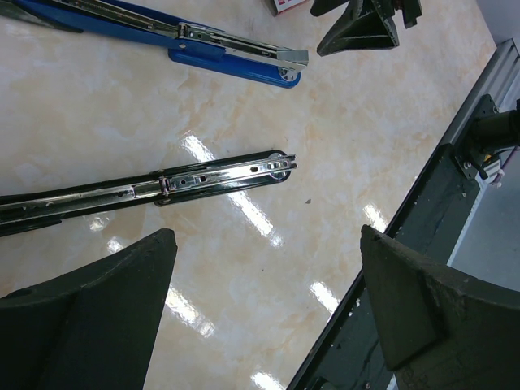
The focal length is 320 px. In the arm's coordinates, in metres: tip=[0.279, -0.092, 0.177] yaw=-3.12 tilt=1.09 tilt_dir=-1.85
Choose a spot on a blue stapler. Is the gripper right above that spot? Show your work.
Blue stapler: at (197, 45)
Spot straight below the gripper: (180, 238)
Offset right in the image ≈ 0.002 m
Offset up in the image ≈ 0.177 m
Image right, in the arm's axes = (cos(yaw), sin(yaw)) = (cos(-3.12), sin(-3.12)) = (-1.000, -0.022)
Image up, in the arm's axes = (-sin(yaw), cos(yaw)) = (0.022, -1.000)
Move = offset right * image right + offset up * image up = 0.002 * (-1.000, -0.022) + 0.177 * (0.022, -1.000) = (0.002, -0.177) m
Goal = tip + move = (0.279, -0.092) + (0.002, -0.177) = (0.281, -0.269) m
Length of the move = sqrt(0.002^2 + (-0.177)^2) = 0.177 m
Lined up (within 0.02 m)? 0.177 >= 0.02, so no
